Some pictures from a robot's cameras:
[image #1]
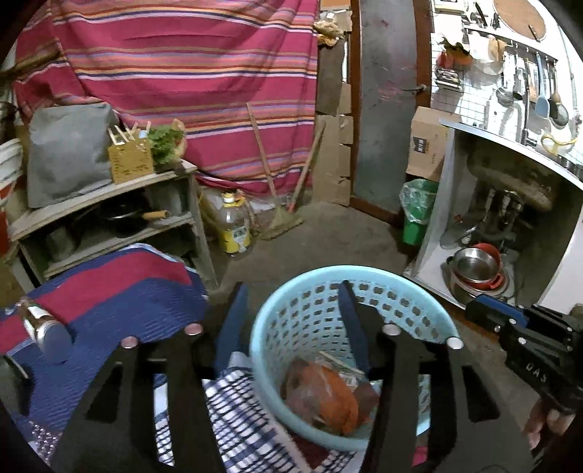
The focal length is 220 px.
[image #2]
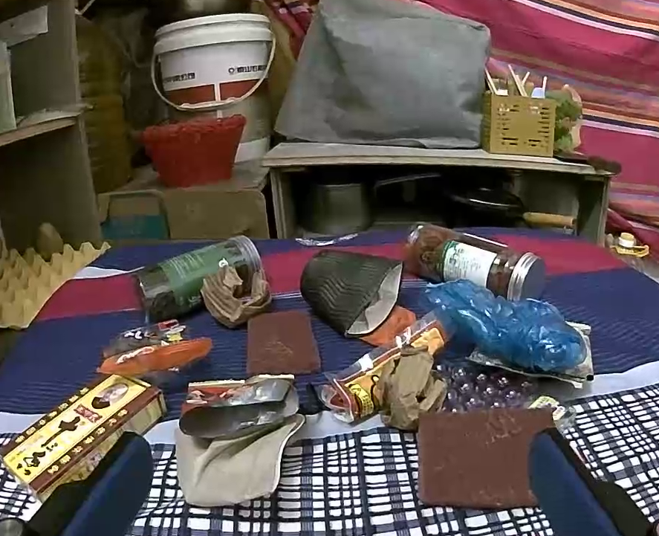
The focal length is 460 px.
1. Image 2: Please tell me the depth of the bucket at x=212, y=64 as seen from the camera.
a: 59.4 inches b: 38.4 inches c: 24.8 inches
b
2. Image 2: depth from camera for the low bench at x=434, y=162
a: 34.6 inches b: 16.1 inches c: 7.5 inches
a
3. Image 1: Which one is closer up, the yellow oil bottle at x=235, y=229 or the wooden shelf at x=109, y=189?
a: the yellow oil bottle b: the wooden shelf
b
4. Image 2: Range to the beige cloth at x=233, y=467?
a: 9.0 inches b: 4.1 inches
a
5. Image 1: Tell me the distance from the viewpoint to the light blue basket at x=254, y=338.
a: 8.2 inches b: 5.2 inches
a
